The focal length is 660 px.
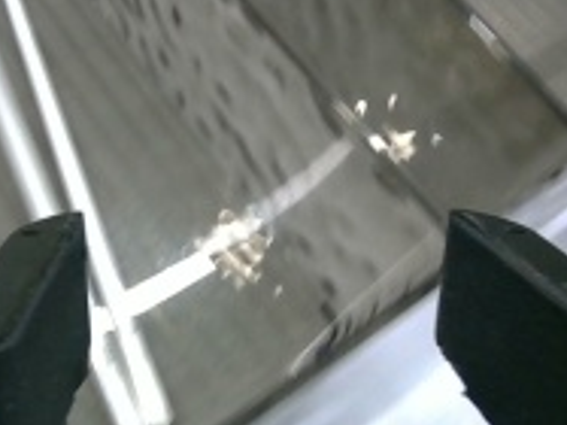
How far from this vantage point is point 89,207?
0.21 m

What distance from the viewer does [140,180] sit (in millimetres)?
224

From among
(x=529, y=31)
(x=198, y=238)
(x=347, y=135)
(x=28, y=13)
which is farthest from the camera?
(x=529, y=31)

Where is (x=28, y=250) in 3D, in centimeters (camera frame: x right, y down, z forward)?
(-3.4, 0.5, 8.4)

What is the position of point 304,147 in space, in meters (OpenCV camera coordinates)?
(0.005, -0.018, 0.184)

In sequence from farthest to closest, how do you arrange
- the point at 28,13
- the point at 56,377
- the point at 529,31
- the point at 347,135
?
the point at 529,31
the point at 28,13
the point at 347,135
the point at 56,377

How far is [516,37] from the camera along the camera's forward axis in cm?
29.3

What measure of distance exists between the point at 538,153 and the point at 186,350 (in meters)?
0.12

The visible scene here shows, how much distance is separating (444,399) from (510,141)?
8.5 cm

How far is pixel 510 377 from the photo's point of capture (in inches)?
3.47

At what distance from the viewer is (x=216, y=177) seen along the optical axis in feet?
0.76

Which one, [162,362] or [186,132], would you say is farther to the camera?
[186,132]

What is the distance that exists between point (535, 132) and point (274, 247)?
88mm

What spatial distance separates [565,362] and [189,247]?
0.15m

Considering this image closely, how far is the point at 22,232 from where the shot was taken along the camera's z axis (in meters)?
0.09

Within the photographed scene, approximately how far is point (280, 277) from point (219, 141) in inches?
1.98

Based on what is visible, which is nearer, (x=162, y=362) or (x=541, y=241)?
(x=541, y=241)

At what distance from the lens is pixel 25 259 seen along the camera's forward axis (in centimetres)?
8.2

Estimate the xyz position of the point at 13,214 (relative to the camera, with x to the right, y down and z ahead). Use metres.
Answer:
(-0.089, 0.001, 0.208)

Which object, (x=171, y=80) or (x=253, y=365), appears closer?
(x=253, y=365)

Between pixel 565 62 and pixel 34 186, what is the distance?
224 millimetres

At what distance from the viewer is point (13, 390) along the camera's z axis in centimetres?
6.6

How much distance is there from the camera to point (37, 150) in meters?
0.22
